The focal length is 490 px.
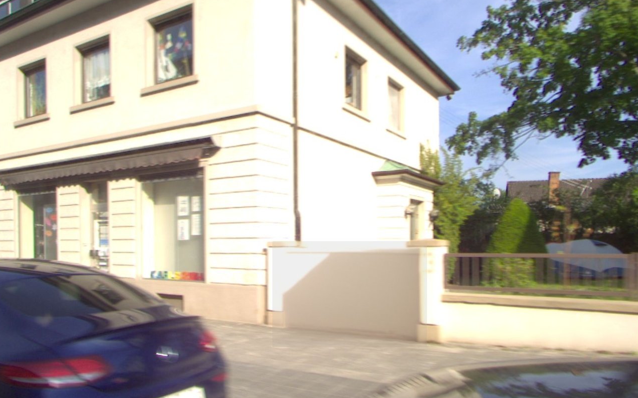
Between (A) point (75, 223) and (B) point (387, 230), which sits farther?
(B) point (387, 230)

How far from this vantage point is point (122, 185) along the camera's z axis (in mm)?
10760

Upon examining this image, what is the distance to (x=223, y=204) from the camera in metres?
9.26

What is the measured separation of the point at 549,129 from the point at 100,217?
14511 mm

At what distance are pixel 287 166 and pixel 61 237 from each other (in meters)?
6.43

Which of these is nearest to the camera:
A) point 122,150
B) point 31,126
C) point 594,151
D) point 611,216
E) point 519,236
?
point 122,150

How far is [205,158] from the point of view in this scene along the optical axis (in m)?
9.51

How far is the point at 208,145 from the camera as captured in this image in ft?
30.3

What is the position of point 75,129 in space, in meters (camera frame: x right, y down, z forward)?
(-5.93, -1.62, 11.77)

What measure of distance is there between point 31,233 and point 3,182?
155 centimetres

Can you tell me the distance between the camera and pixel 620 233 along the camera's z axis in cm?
2125

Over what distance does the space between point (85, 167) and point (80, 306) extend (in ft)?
29.7

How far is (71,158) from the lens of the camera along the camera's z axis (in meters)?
11.4

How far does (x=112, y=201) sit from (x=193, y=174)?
2.45 metres

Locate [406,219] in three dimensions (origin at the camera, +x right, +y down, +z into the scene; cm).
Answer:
(236, 55, 1349)

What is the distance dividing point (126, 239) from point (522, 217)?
1109 cm

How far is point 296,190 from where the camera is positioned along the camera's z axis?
9.81 m

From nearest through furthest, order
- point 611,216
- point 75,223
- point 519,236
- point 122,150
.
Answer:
point 122,150 < point 75,223 < point 519,236 < point 611,216

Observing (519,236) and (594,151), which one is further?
(594,151)

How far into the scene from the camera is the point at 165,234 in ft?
35.7

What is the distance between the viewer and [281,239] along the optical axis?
9.41 metres

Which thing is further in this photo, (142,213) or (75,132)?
(75,132)

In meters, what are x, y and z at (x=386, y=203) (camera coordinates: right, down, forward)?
(1.82, 0.13, 13.36)
